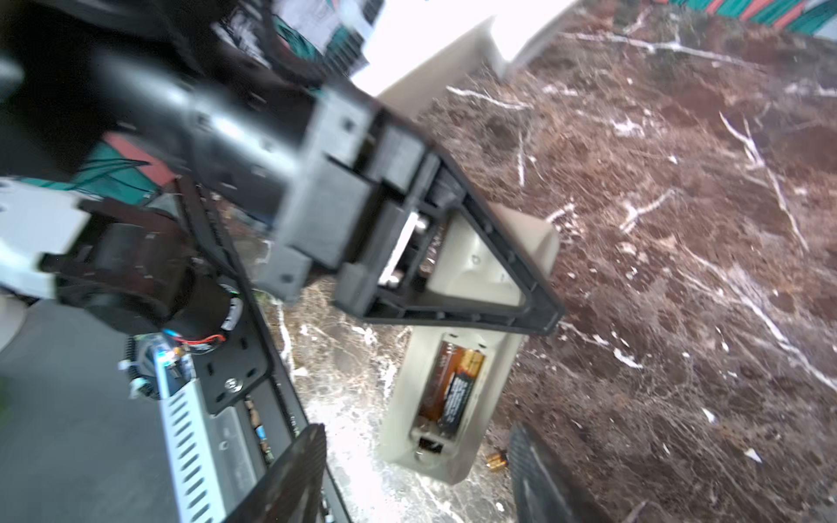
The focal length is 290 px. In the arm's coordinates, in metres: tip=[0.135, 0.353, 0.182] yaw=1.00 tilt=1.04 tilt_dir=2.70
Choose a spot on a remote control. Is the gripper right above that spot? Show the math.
Remote control: at (489, 398)
Going straight down, the gripper lands at: (439, 448)
Offset right in the picture ≈ 0.027 m
Offset up in the picture ≈ 0.017 m
Picture right, in the arm's axes = (cos(yaw), sin(yaw)) = (cos(1.00), sin(1.00)) = (0.540, 0.841)
Picture up, in the arm's axes = (-sin(yaw), cos(yaw)) = (-0.841, 0.540)
Move = offset right · picture right + offset up · picture up = 0.027 · (0.540, 0.841) + 0.017 · (-0.841, 0.540) = (0.000, 0.032) m
Target = tip + move = (0.135, 0.353) + (0.000, 0.032) = (0.135, 0.385) m
Distance to move = √(0.000² + 0.032²) = 0.032 m
Lined up (within 0.02 m)? 0.032 ≥ 0.02, so no
